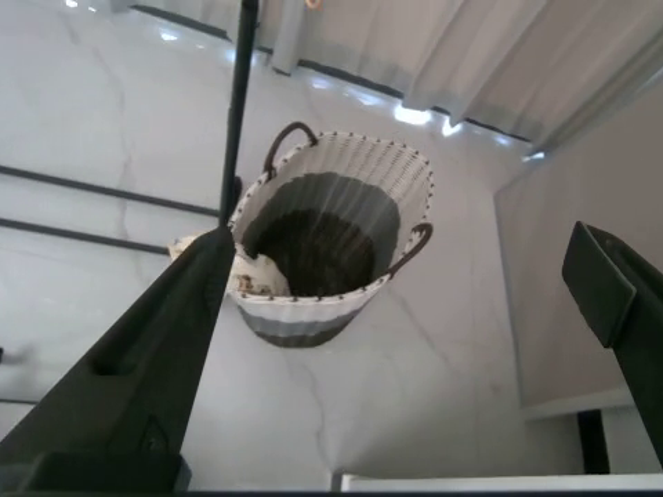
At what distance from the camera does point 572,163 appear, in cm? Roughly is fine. 135 cm
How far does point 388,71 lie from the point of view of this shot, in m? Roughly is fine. 1.62 m
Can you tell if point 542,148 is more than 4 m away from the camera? no
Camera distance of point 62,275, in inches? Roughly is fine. 44 in
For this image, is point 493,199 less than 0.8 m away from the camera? no
